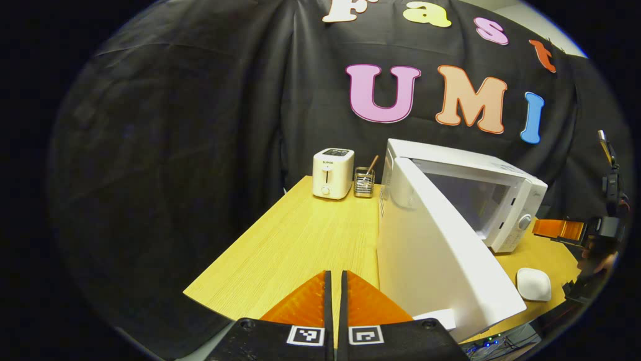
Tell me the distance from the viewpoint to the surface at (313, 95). 0.806 metres
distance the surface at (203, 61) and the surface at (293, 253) 0.652 metres
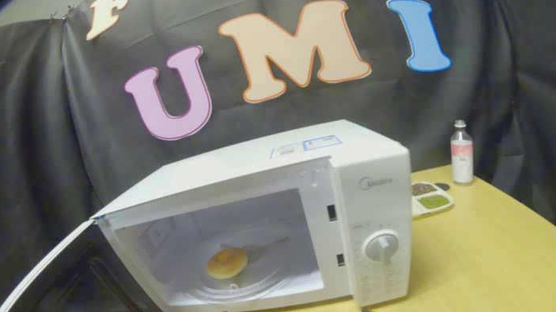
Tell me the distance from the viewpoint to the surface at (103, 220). 0.297 metres
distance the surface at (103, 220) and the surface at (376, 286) 0.396 metres
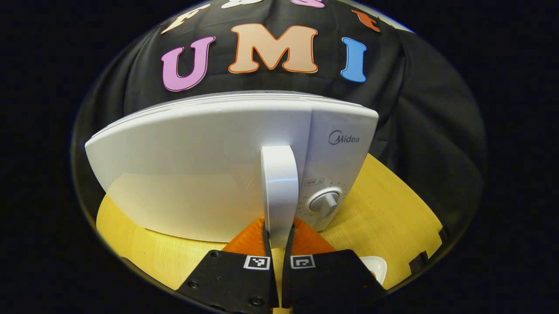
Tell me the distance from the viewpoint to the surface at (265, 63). 0.395 metres
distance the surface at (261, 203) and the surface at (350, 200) 0.267 metres
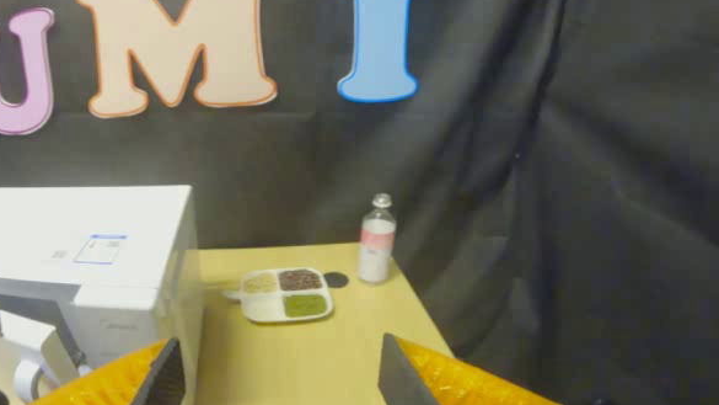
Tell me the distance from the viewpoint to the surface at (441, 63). 0.686 metres
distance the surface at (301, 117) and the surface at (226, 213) 0.259 metres
